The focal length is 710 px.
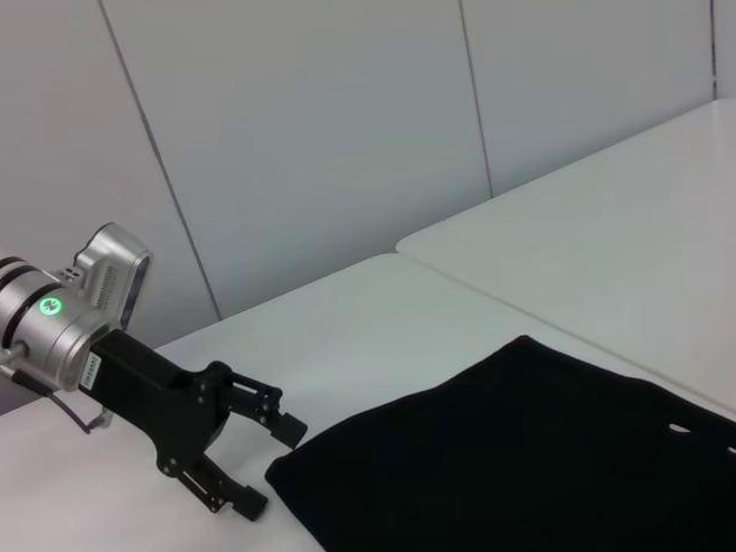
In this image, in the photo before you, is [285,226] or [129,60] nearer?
[129,60]

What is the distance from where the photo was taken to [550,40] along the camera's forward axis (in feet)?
2.999

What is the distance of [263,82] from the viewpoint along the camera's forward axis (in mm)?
793

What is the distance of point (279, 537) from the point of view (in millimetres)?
464

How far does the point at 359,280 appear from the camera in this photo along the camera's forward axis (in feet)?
2.649

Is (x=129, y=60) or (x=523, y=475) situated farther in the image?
(x=129, y=60)

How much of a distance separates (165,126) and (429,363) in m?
0.391

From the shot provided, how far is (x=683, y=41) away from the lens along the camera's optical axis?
995mm

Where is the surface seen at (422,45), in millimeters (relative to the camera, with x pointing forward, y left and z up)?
(850, -65, 275)

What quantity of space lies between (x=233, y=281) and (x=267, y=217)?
3.45 inches

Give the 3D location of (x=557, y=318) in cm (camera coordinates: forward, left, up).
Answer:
(62.1, -16.6, -3.8)

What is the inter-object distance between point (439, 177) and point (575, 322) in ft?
1.196

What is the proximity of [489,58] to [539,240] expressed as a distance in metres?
0.260

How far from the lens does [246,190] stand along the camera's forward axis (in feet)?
2.716

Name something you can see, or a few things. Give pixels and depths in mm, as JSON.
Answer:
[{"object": "shirt", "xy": [524, 465], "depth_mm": 462}]

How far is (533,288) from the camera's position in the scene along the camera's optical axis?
0.685 meters

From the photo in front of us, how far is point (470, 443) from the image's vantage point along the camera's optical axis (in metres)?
0.496
